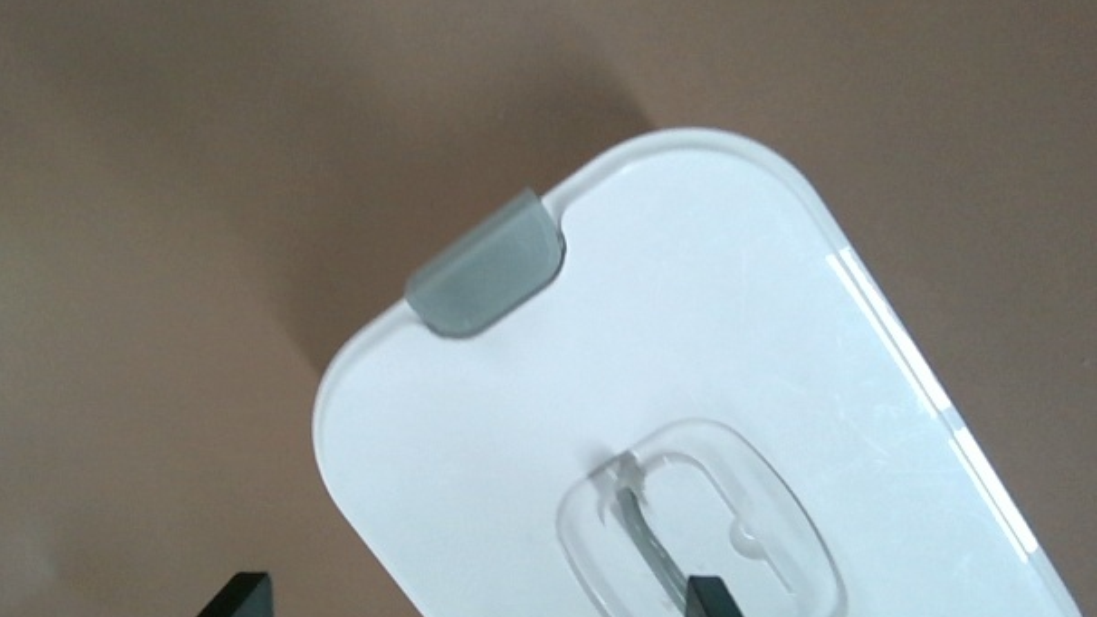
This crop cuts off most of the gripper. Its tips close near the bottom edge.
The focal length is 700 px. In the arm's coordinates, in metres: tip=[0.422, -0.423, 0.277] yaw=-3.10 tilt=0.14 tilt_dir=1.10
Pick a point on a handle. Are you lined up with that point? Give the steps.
Handle: at (643, 536)
Where the gripper would land: (519, 433)
Offset right in the picture ≈ 0.052 m
Offset up in the picture ≈ -0.047 m
Picture right, in the arm's axes = (cos(yaw), sin(yaw)) = (cos(-3.10), sin(-3.10)) = (-0.999, -0.042)
Picture up, in the arm's axes = (-sin(yaw), cos(yaw)) = (0.042, -0.999)
Move = offset right · picture right + offset up · picture up = 0.052 · (-0.999, -0.042) + (-0.047) · (0.042, -0.999) = (-0.054, 0.045) m
Goal = tip + move = (0.422, -0.423) + (-0.054, 0.045) = (0.368, -0.378) m
Distance to move = √((-0.054)² + 0.045²) = 0.070 m
Lined up (within 0.02 m)? 0.070 ≥ 0.02, so no
